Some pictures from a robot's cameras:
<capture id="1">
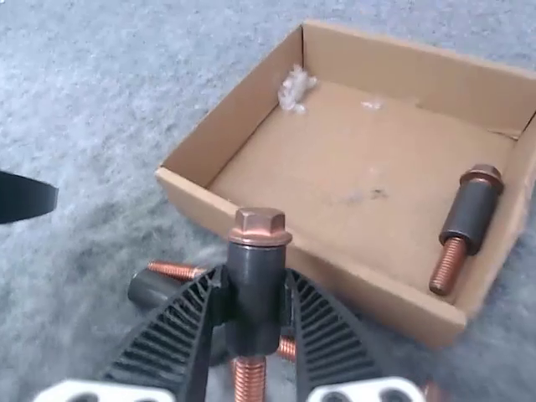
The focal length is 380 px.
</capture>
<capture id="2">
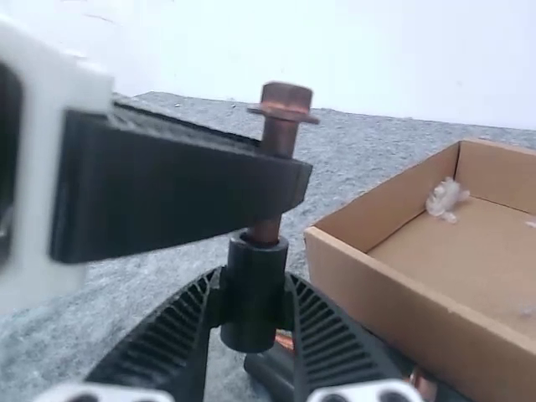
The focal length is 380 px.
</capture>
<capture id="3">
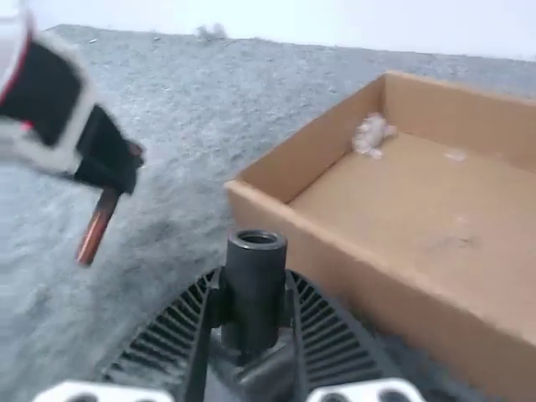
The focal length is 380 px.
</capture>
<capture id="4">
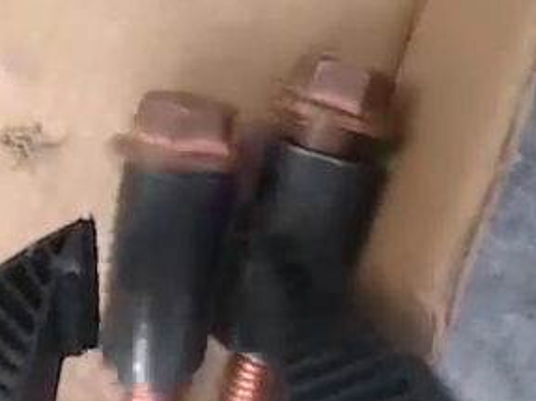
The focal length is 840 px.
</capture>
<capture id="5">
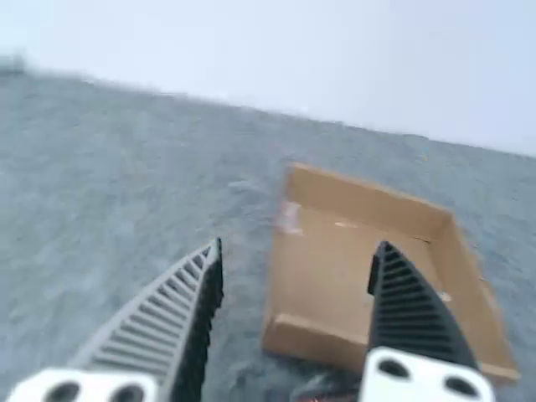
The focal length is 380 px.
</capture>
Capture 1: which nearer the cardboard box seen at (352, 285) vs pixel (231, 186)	the cardboard box seen at (352, 285)
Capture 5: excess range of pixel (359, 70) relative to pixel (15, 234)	0.19 metres
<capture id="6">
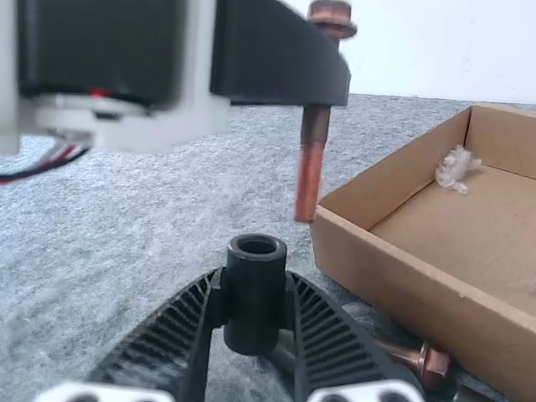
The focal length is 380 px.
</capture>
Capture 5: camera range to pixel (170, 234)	0.30 metres
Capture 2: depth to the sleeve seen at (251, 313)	0.11 metres
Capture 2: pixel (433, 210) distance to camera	0.25 metres
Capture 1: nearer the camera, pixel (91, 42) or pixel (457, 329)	pixel (457, 329)
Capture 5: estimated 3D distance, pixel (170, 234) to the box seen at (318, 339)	0.14 metres
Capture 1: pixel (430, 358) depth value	0.16 metres
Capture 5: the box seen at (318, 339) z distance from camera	0.22 metres
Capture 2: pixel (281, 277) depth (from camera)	0.11 metres
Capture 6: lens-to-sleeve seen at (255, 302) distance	0.11 metres
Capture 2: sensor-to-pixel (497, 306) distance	0.18 metres
